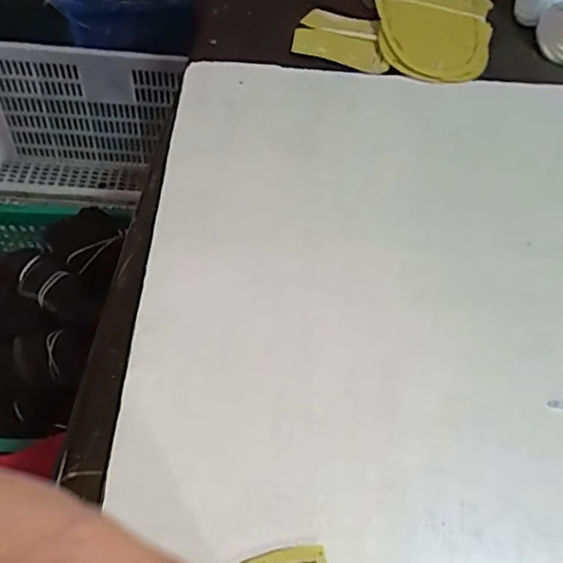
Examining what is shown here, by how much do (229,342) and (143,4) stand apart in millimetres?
1402

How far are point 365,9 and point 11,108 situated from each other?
110.9cm

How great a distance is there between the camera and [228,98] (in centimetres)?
44.8

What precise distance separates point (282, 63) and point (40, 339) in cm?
58.9

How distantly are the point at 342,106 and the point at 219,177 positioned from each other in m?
0.120

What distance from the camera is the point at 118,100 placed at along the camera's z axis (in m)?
1.367

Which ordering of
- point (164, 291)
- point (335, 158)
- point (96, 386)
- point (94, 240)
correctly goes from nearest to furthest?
1. point (96, 386)
2. point (164, 291)
3. point (335, 158)
4. point (94, 240)

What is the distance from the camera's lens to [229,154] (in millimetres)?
414

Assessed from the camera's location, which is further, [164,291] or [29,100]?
[29,100]

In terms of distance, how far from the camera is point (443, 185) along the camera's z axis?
0.403m

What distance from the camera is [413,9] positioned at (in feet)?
1.795

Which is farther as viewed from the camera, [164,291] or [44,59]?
[44,59]

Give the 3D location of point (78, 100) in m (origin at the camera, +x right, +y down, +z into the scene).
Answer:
(-0.461, -0.411, 1.366)

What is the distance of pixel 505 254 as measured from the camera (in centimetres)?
35.5

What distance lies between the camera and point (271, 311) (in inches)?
13.16

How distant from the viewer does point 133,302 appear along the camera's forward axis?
330 mm

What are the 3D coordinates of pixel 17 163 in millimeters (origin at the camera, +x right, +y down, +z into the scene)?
(-656, -293, 1498)

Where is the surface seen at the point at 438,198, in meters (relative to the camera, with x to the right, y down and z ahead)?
(0.104, -0.055, 0.390)

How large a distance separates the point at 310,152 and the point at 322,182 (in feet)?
0.112

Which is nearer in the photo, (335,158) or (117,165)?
(335,158)

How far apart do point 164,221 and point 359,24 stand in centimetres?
28.6

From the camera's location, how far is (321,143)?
0.423m

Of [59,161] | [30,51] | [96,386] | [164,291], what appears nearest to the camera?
[96,386]
